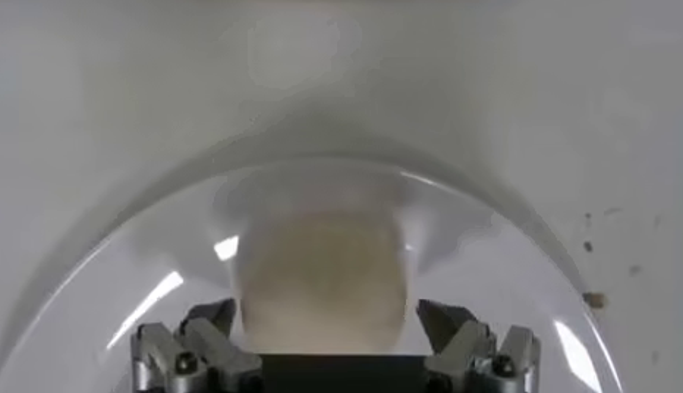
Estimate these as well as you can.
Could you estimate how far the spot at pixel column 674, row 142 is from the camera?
The camera is separated from the spot at pixel column 674, row 142 by 11.5 in.
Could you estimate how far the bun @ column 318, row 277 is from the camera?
The camera is separated from the bun @ column 318, row 277 by 9.3 in.
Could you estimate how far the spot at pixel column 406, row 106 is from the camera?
The camera is separated from the spot at pixel column 406, row 106 by 10.4 in.
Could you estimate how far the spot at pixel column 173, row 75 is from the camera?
The camera is separated from the spot at pixel column 173, row 75 by 9.6 in.
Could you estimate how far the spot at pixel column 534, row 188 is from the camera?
The camera is separated from the spot at pixel column 534, row 188 by 10.8 in.
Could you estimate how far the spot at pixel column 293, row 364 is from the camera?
The camera is separated from the spot at pixel column 293, row 364 by 6.3 in.
